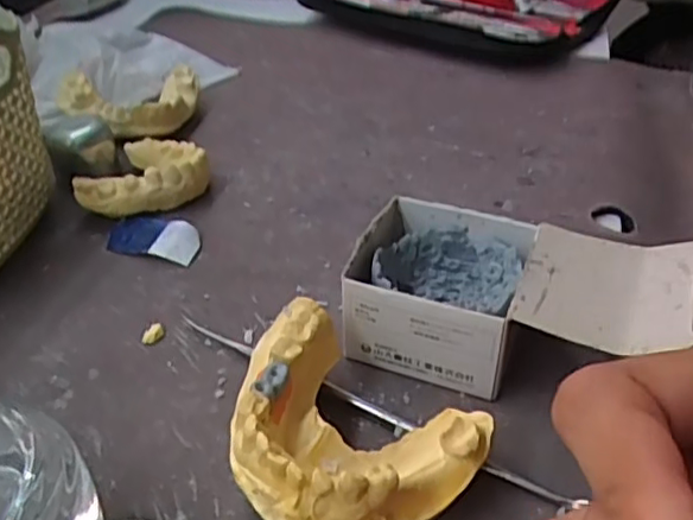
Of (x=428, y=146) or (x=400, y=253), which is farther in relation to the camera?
(x=428, y=146)

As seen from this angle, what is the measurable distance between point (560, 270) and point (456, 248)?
45mm

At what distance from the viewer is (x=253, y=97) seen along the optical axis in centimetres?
41.4

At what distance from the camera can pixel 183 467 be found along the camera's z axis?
207 mm

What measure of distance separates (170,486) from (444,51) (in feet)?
1.129

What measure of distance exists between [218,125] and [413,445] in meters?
0.239

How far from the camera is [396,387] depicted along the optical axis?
0.232m

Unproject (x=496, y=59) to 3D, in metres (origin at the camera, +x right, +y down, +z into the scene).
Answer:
(0.094, -0.125, 0.436)

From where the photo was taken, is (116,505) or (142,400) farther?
(142,400)

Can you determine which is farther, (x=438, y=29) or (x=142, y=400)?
(x=438, y=29)

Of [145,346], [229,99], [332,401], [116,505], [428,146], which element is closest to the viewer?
[116,505]

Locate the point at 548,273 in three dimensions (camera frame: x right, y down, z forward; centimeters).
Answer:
(6.5, 0.4, 22.3)

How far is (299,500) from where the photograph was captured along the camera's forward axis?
168 mm

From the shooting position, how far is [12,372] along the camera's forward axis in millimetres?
238

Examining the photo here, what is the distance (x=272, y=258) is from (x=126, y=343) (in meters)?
0.069

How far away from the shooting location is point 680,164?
1.263ft

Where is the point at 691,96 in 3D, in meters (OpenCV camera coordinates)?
(0.204, -0.097, 0.414)

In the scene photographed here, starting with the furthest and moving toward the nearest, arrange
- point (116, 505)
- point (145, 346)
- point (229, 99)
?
1. point (229, 99)
2. point (145, 346)
3. point (116, 505)

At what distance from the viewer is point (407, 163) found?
0.350 m

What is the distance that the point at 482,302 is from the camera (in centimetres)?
24.5

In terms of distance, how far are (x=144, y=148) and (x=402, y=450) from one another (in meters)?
0.210

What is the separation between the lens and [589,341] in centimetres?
20.0
